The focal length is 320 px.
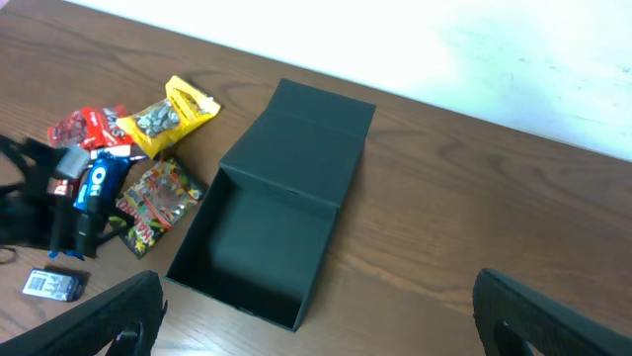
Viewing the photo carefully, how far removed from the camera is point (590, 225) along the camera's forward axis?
21.13 inches

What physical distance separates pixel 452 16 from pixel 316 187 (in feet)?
1.08

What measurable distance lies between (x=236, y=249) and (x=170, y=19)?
1.758ft

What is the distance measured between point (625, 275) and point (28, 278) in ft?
3.12

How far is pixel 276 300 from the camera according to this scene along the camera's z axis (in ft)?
1.65

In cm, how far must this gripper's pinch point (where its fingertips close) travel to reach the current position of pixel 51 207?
42.1

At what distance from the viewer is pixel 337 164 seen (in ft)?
1.77

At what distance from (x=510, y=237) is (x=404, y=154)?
0.22m

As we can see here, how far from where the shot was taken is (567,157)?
0.58 meters

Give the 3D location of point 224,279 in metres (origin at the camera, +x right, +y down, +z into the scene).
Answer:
(-0.143, 0.166, 0.516)

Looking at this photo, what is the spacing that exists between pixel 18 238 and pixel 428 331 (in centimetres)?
54.3

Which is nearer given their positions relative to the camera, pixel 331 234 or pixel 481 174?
pixel 331 234

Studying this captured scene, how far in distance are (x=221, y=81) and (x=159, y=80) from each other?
0.13 meters

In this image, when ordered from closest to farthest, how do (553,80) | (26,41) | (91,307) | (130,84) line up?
1. (91,307)
2. (553,80)
3. (130,84)
4. (26,41)

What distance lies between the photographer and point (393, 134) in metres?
0.61

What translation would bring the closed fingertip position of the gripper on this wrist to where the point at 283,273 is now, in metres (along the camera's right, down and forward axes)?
(-0.047, 0.122, 0.423)

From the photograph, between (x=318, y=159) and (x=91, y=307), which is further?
(x=318, y=159)

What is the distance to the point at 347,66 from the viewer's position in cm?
64.1

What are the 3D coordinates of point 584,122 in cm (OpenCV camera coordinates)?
(47.2, -9.4, 55.1)

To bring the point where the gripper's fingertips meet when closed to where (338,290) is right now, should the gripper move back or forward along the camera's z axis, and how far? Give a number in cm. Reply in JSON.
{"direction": "forward", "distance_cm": 41.2}

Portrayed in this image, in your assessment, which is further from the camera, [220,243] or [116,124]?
[116,124]

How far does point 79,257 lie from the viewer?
1.654 feet

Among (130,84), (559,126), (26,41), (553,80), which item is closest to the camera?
(553,80)

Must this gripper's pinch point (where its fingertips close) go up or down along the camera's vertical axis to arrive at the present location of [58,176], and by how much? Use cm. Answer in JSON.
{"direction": "up", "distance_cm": 3.5}

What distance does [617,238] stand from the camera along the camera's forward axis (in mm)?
528

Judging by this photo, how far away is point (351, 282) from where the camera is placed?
0.51m

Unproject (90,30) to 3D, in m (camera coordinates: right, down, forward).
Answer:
(-0.507, -0.332, 0.722)
